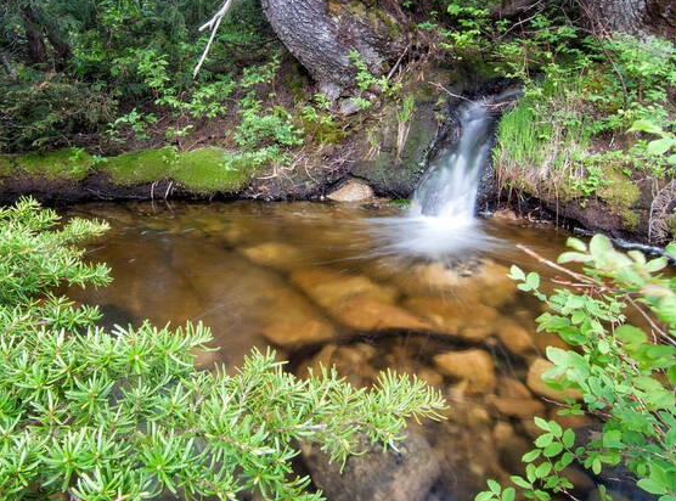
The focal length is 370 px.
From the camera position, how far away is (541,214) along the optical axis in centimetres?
551

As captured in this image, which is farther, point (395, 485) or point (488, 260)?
point (488, 260)

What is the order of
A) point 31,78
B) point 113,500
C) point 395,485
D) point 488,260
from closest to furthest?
point 113,500 → point 395,485 → point 488,260 → point 31,78

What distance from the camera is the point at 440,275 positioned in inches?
162

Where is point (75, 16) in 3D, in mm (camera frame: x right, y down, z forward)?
(-4629, -4132, 6658)

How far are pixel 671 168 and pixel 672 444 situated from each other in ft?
16.6

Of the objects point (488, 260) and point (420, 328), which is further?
point (488, 260)

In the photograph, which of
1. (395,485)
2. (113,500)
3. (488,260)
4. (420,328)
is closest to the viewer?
(113,500)

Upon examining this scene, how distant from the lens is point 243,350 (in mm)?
2826

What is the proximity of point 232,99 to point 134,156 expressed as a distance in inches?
85.9

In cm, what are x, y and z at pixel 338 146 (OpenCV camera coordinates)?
(1, -177, 641)

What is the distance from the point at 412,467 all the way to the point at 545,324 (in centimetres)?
130

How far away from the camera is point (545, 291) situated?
3777 mm

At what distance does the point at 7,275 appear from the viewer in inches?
62.3

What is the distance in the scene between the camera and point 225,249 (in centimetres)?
461

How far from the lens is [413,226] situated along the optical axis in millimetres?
5721

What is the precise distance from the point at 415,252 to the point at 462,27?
490 cm

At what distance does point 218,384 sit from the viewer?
1251 millimetres

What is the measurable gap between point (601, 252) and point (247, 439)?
1000mm

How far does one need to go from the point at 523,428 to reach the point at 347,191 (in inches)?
189

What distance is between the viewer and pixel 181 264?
13.8ft

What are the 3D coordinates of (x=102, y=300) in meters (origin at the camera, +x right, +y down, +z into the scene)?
(-2.11, 0.45, 3.34)
